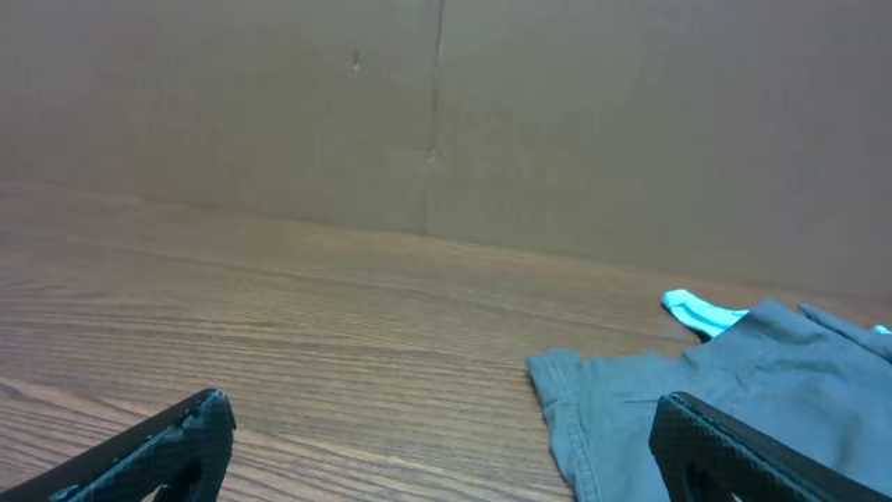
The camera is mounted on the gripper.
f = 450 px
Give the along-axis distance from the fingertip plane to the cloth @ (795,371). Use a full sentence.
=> Counting only the direction the gripper points, the cloth @ (795,371) is ahead of the jaw tips by 8.7 inches.
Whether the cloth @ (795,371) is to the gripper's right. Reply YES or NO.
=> YES
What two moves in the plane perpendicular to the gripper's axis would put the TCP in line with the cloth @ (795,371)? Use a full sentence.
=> To center the cloth @ (795,371) on the tool axis, the gripper moves 11.3 inches to the right and 6.7 inches down.
